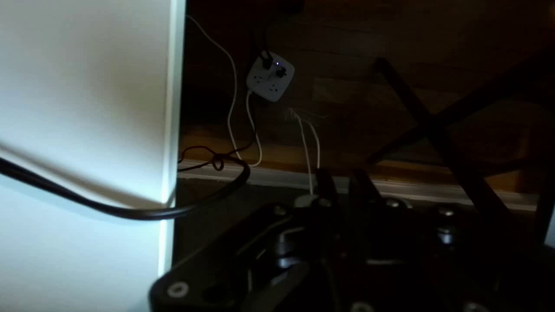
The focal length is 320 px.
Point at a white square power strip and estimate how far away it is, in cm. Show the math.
Pixel: (269, 85)
Endpoints: (259, 95), (280, 57)
Size in pixels = √((280 - 259)² + (95 - 57)²) = 43 px
Real size ≈ 10.8 cm
Distance from the camera = focal length · real size / size in pixels = 320 · 10.8 / 43 = 80.4 cm
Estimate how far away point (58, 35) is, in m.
0.127
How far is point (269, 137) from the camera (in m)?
0.873
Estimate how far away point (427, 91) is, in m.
0.852
